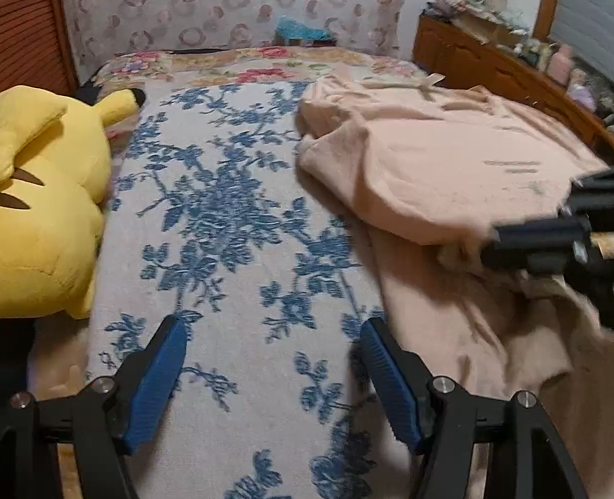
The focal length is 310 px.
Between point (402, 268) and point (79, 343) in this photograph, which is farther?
point (79, 343)

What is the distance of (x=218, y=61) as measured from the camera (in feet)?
3.349

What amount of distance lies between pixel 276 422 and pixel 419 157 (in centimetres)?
20.3

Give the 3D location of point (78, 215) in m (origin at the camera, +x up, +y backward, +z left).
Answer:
(0.043, -0.320, 0.294)

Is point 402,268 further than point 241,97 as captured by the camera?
No

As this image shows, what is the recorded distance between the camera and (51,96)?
29.3 centimetres

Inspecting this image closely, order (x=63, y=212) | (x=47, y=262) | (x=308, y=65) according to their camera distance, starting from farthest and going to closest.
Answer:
1. (x=308, y=65)
2. (x=63, y=212)
3. (x=47, y=262)

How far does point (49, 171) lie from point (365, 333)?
1.417 ft

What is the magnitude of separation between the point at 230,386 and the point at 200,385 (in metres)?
0.012

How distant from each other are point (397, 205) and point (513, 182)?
0.538ft

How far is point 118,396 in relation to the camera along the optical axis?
6.5 centimetres

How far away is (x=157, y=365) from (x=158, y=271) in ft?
0.205

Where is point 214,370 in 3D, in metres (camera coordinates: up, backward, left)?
(-0.048, -0.111, 0.035)

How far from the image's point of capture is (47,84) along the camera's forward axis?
589 millimetres

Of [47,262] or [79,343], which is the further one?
[79,343]

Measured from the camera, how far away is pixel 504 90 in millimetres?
1249

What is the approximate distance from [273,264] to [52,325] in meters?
0.388

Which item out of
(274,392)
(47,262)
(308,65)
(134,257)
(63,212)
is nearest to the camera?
(274,392)

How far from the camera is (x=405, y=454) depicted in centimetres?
9.8

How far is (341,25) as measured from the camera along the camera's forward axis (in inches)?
64.47

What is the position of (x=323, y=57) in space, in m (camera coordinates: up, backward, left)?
(0.806, -1.133, -0.088)

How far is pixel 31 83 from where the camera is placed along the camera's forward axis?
1.655 ft

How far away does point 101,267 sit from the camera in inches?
5.11
